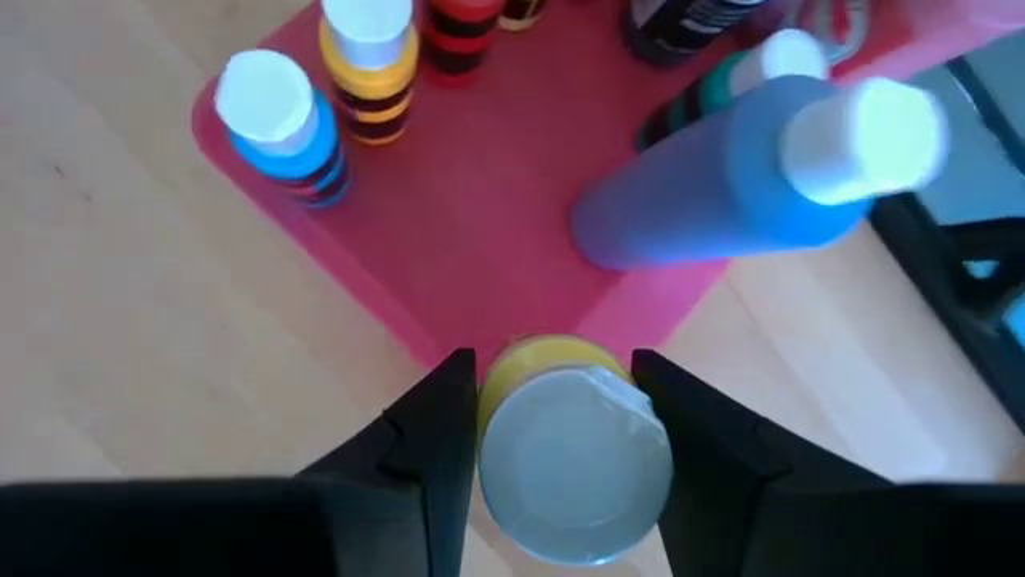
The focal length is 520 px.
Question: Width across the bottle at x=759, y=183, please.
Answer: 45 mm

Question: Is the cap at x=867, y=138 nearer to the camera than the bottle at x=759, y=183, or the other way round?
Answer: The cap

